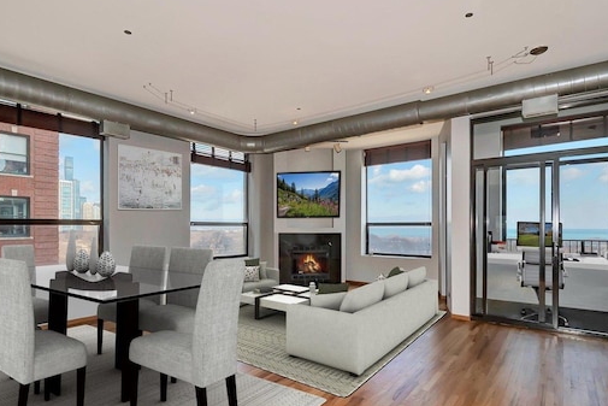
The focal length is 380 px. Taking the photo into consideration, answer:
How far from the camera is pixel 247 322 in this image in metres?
4.95

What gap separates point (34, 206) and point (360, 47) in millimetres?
4397

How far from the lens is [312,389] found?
303 cm

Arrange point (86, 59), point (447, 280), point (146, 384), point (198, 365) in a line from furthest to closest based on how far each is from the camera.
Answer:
point (447, 280)
point (86, 59)
point (146, 384)
point (198, 365)

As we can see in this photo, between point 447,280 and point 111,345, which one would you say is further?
point 447,280

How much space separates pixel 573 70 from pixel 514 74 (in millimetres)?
536

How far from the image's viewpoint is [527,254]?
187 inches

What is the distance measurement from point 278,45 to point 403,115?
2127 millimetres

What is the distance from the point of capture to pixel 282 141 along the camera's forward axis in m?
6.47

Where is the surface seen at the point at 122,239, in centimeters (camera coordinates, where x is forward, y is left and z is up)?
(551, 262, -52)

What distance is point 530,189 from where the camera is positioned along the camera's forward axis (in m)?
4.78

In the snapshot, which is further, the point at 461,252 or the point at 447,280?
the point at 447,280

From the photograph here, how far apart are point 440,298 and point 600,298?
2.25m

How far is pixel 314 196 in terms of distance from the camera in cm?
758

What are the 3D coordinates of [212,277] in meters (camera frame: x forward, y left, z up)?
(2.29, 0.55, -0.45)

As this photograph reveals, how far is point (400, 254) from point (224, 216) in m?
3.56

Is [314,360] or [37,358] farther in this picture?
[314,360]

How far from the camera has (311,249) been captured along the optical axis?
25.0 ft

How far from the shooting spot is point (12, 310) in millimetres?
2355

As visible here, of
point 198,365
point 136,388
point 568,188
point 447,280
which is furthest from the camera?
point 447,280

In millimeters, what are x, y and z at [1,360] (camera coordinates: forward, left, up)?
(2449, 1926, -1007)

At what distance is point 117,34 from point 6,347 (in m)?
2.53

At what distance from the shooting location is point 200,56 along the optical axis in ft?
12.2
